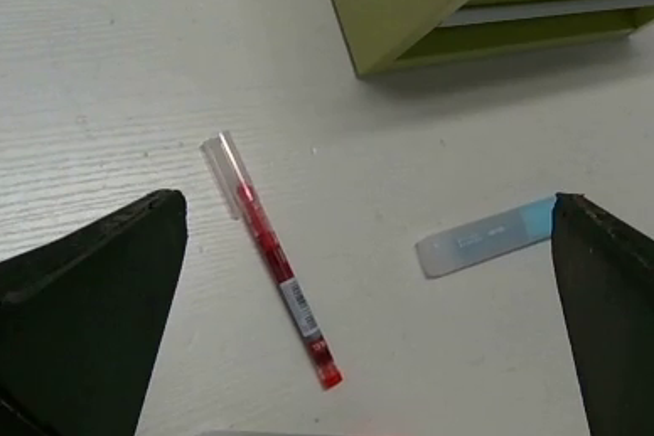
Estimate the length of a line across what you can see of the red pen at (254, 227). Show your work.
Physical size ≈ 14.0 cm
Opposite edges: (213, 138), (329, 387)
Apparent size = √((329 - 213)² + (387 - 138)²) = 275 px
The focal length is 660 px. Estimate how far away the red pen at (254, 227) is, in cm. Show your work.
Distance from the camera = focal length × physical size / apparent size = 660 × 14.0 / 275 = 33.6 cm
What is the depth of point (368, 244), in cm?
37.4
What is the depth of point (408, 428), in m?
0.35
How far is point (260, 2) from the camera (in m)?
0.39
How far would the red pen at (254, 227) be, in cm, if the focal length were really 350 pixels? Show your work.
Distance from the camera = focal length × physical size / apparent size = 350 × 14.0 / 275 = 17.8 cm
